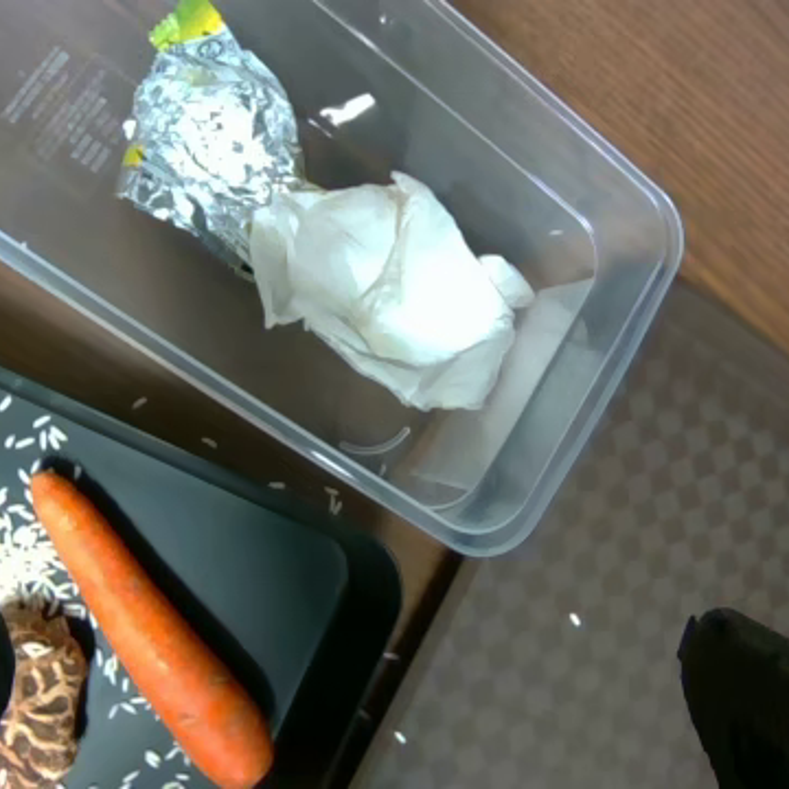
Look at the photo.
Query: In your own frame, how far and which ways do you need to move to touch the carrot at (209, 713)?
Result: Move the gripper 51 mm left, 141 mm down and 106 mm forward.
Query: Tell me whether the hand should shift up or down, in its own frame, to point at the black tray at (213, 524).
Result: To aim directly at the black tray at (213, 524), the end effector must shift, in its own frame, down.
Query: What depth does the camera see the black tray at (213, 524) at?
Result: The depth is 281 mm.
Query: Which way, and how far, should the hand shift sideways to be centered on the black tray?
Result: 55 mm left to line up with the black tray.
